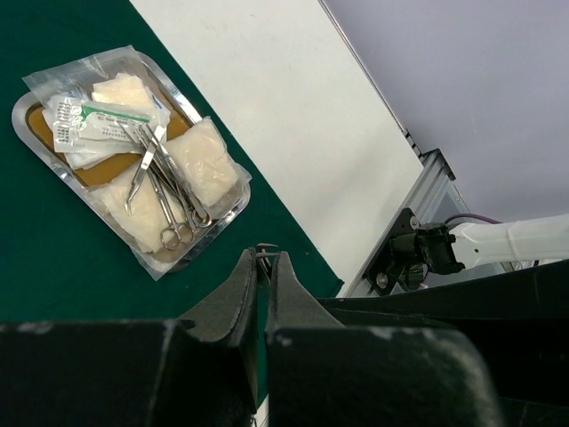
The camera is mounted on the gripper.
What's the camera depth reading for the point at (353,80)? Give it in millimeters. No need to be exact. Answer in JSON.
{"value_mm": 714}
quick q: the point at (191,56) farther from cam than the point at (163,309)? Answer in JSON.
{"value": true}
Work out how far the point at (384,21) is from the camera's viewpoint. Give it in millimeters. No need to be exact. Answer in JSON.
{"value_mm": 708}
What is the distance between the camera and the point at (525,173)? Give it in millimeters. No need to be exact. Answer in JSON.
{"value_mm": 745}
Can you estimate how far the point at (353,80) is from the point at (135,139)? Give it in millimeters. No need to be exact. Answer in JSON.
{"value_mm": 473}
How much distance separates the camera from the point at (329,250)? Give it in millimeters. No need to be exact. Answer in JSON.
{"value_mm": 597}
